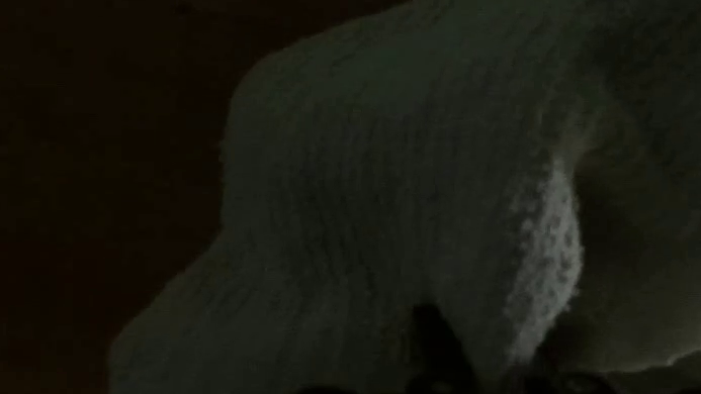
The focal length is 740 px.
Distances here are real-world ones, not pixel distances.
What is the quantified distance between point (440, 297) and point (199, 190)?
0.661 feet

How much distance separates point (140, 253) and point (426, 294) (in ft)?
0.716

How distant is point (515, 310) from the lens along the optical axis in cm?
13.9

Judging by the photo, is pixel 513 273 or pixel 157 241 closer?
pixel 513 273

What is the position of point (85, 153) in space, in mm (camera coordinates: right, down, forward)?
(-124, -20, 347)

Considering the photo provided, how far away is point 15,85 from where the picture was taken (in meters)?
0.352

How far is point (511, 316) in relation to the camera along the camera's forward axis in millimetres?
139

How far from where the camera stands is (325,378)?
176 mm

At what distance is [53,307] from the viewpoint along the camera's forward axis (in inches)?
14.19

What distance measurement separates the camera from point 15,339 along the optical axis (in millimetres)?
367

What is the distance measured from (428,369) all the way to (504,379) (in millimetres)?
14

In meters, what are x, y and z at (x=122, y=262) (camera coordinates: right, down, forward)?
(-0.108, 0.031, 0.349)

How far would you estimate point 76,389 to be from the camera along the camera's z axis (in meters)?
0.362

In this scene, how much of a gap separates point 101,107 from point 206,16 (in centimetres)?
6.6

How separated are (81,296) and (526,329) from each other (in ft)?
0.897

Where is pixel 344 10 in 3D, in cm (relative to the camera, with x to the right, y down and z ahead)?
(-0.3, -7.6, 31.3)

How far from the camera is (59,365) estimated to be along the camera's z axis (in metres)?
0.363

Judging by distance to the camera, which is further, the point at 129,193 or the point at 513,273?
the point at 129,193

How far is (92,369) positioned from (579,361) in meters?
0.270

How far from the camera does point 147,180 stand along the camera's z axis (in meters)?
0.342
